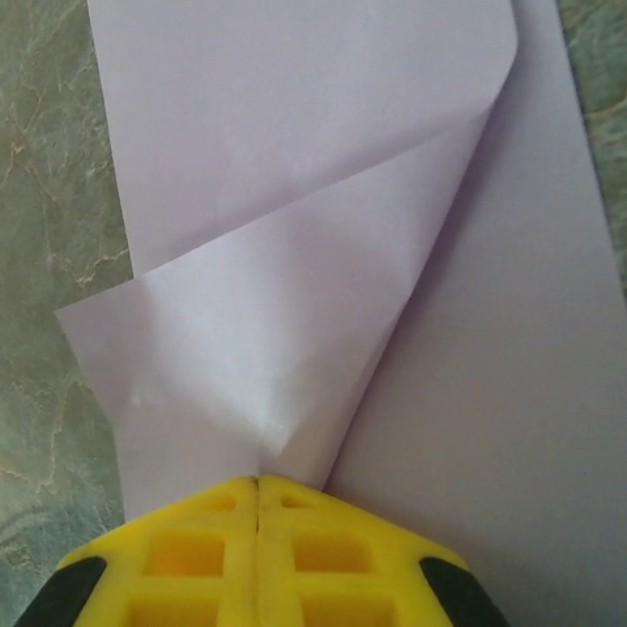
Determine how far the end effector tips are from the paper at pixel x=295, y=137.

66 mm

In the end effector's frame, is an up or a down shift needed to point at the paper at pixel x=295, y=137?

up

